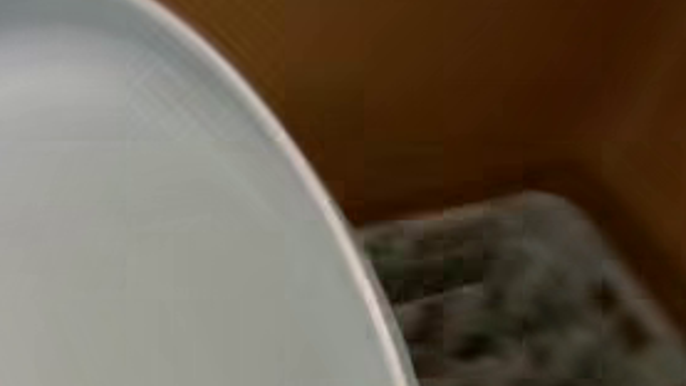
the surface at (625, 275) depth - 540 mm
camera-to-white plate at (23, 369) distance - 146 mm
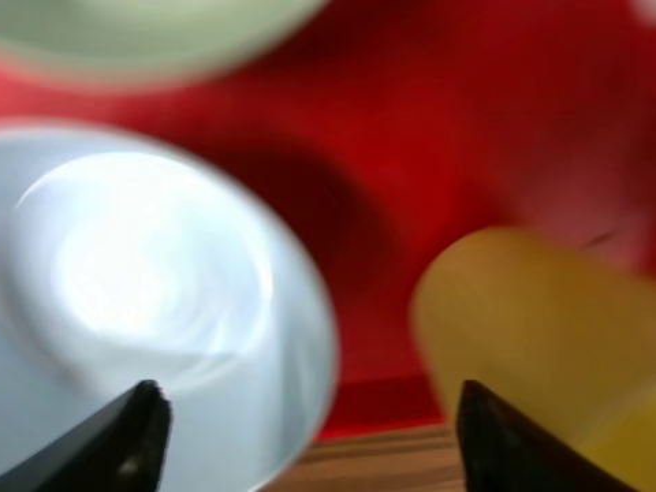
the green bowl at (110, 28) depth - 118 mm
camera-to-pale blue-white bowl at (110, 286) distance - 147 mm
